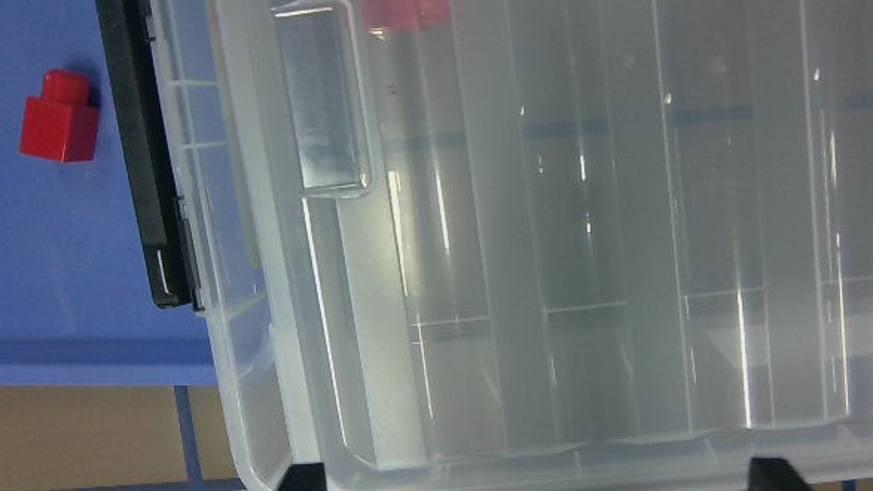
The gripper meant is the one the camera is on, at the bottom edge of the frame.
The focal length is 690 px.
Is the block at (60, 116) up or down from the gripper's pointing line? up
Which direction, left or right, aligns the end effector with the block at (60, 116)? left
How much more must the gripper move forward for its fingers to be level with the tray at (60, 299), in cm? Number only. 32.1
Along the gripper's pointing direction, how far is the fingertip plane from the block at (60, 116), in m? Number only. 0.288
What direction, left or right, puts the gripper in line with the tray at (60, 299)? left
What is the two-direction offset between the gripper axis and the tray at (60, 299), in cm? left 31.0, down 3.0
